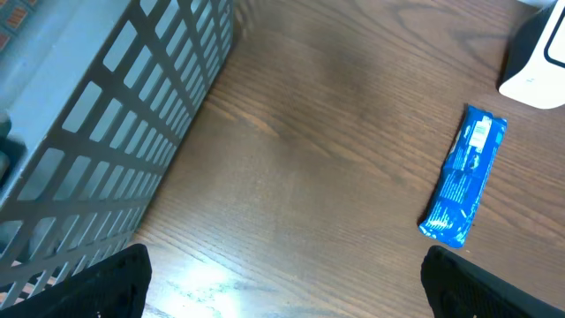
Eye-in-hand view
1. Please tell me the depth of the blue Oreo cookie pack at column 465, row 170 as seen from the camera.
37.1 cm
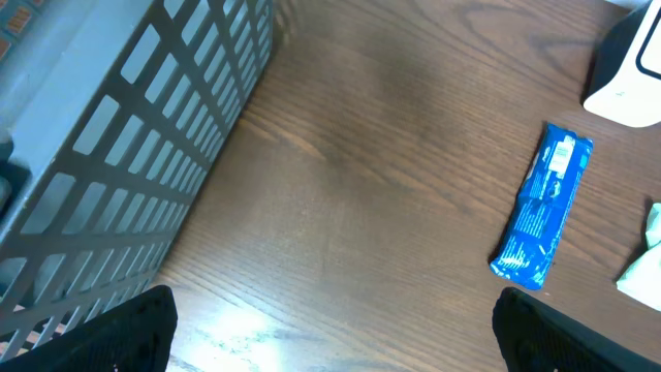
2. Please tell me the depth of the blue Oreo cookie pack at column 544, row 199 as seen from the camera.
37.1 cm
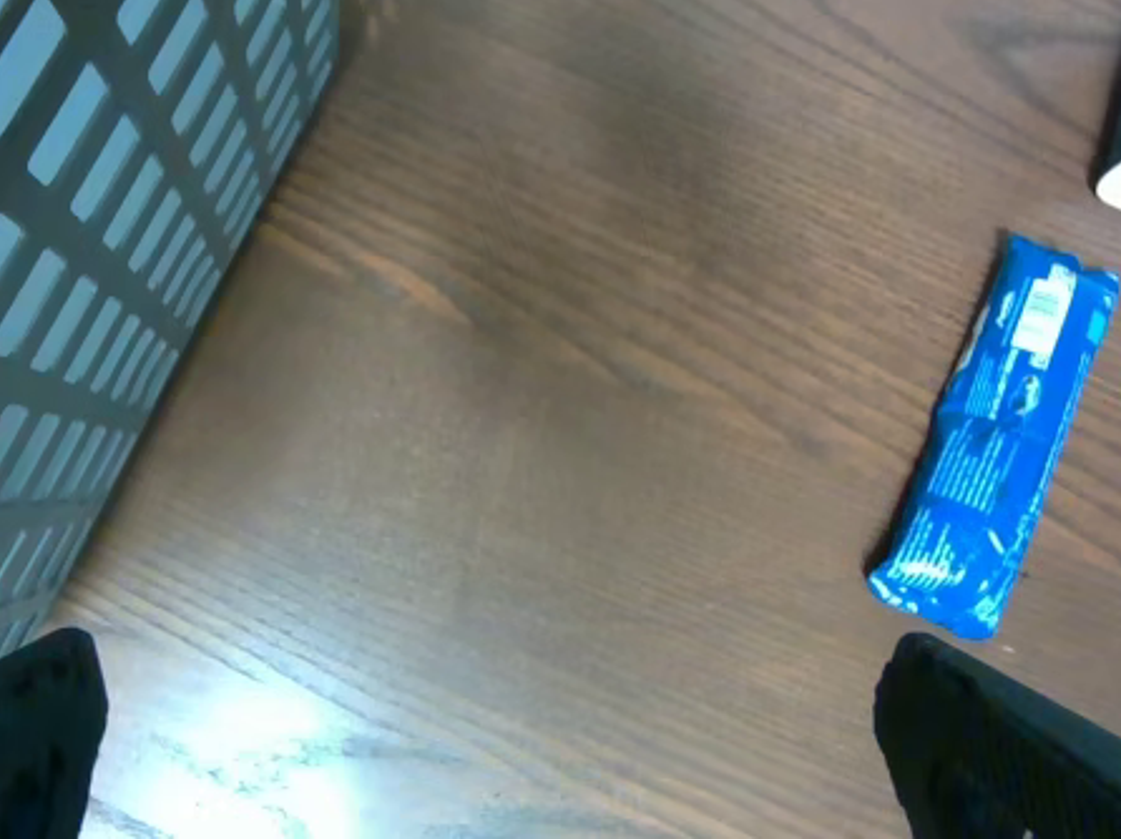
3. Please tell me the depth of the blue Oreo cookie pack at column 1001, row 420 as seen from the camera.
37.1 cm
